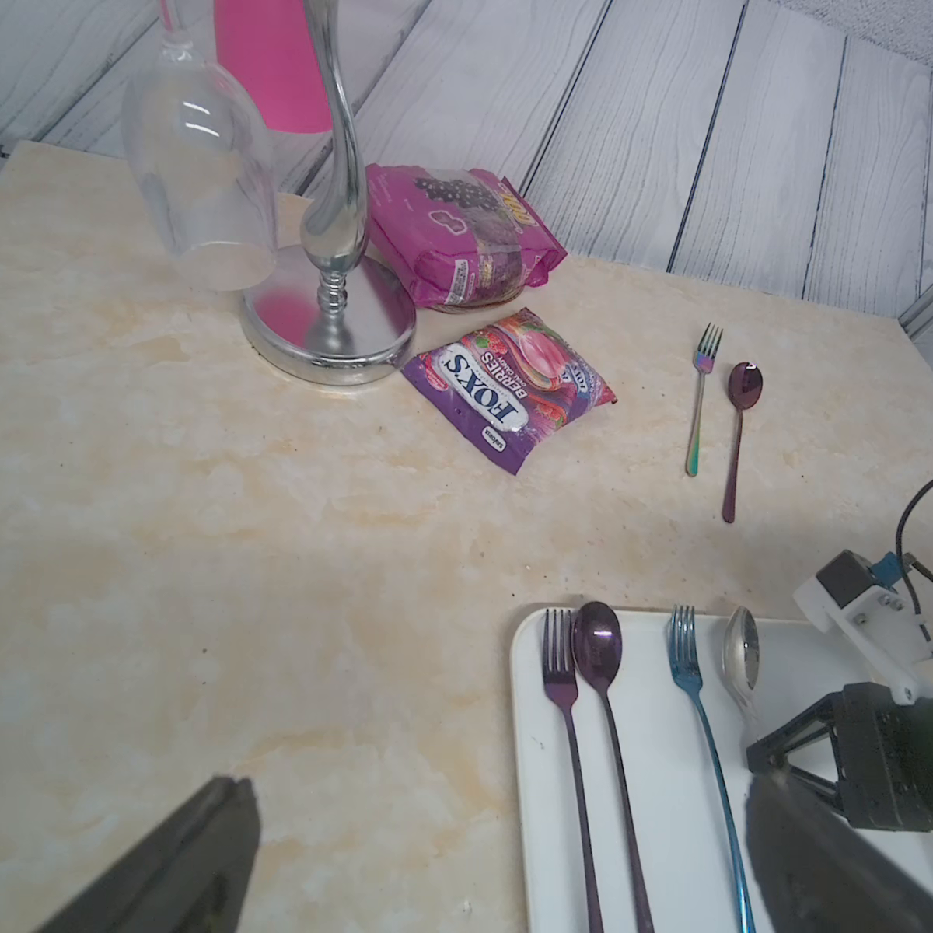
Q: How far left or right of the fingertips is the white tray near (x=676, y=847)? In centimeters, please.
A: Should be 12.0 cm right.
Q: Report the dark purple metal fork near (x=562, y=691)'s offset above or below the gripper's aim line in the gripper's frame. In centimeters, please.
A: Go 17.5 cm down.
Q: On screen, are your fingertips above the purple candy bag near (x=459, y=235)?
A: No.
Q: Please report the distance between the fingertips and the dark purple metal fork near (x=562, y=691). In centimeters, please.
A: About 25.7 cm straight-line.
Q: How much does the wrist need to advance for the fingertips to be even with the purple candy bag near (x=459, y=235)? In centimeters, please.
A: That'd be 42.2 cm.
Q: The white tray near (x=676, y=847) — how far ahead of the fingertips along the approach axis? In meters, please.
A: It's 0.125 m.
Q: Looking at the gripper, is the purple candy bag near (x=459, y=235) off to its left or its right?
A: From what I can see, left.
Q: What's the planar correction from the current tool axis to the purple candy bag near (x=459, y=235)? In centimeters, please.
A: The gripper should go 1.5 cm left and 6.4 cm up.
